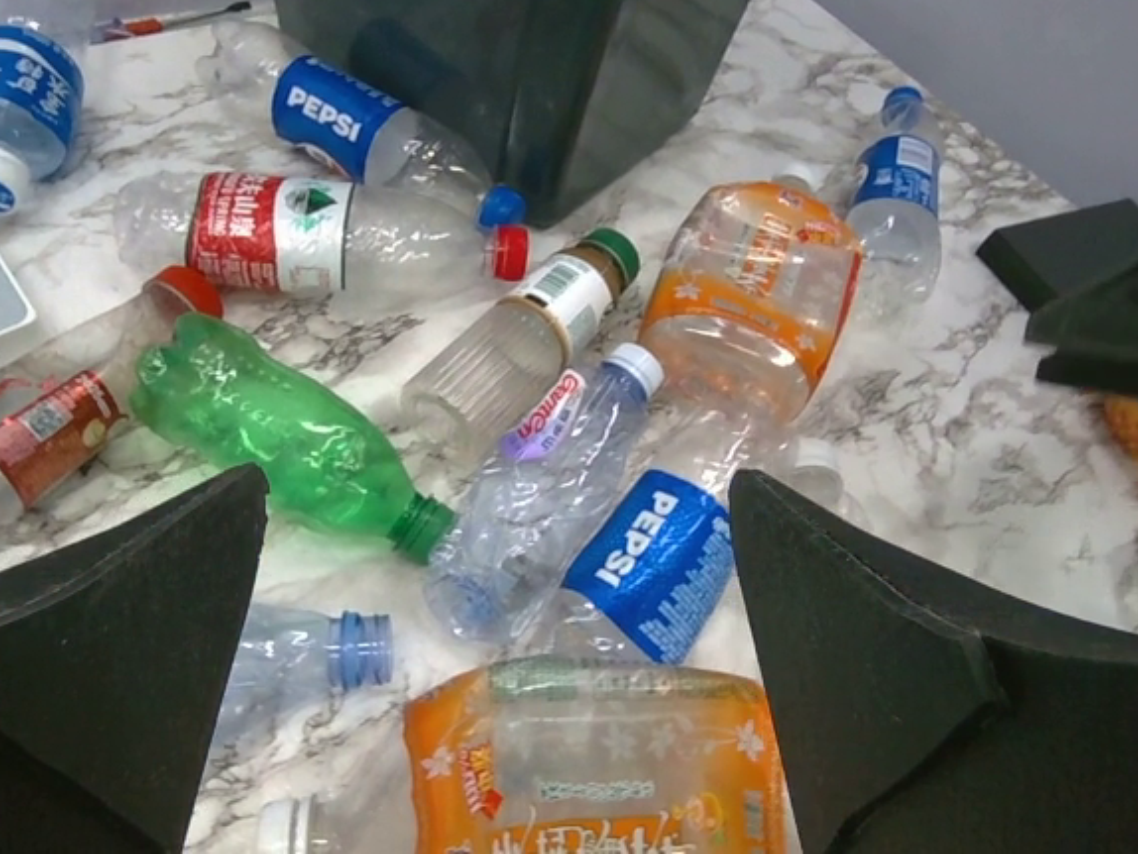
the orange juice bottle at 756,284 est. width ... 10.2 centimetres.
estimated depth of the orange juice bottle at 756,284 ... 43.7 centimetres.
